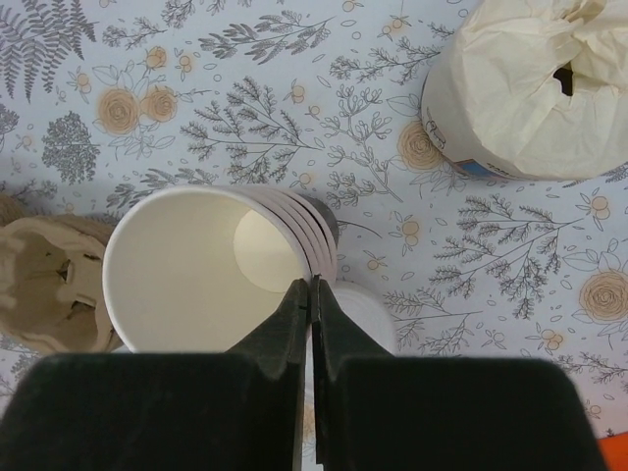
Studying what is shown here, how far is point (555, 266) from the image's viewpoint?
294 mm

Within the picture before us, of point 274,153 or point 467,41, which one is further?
point 274,153

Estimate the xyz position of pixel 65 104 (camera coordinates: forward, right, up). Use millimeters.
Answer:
(341, -223, 121)

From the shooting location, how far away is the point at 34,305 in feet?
1.015

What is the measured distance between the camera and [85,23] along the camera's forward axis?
0.328 meters

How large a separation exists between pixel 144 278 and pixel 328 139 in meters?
0.187

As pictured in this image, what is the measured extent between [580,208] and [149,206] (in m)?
0.296

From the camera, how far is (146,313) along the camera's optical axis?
176mm

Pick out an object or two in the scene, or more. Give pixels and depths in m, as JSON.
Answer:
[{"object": "paper-stuffed tub", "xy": [530, 88], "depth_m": 0.176}]

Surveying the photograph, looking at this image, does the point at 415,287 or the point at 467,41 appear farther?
the point at 415,287

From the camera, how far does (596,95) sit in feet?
0.568

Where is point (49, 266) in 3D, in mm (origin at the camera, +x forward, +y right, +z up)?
(312, -216, -22)

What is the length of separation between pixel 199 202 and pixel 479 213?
0.217 metres

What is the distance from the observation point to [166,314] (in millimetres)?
183

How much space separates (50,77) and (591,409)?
537mm

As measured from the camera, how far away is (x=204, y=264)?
20.4cm

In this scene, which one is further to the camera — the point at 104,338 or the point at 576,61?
the point at 104,338

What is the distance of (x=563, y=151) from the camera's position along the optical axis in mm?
180
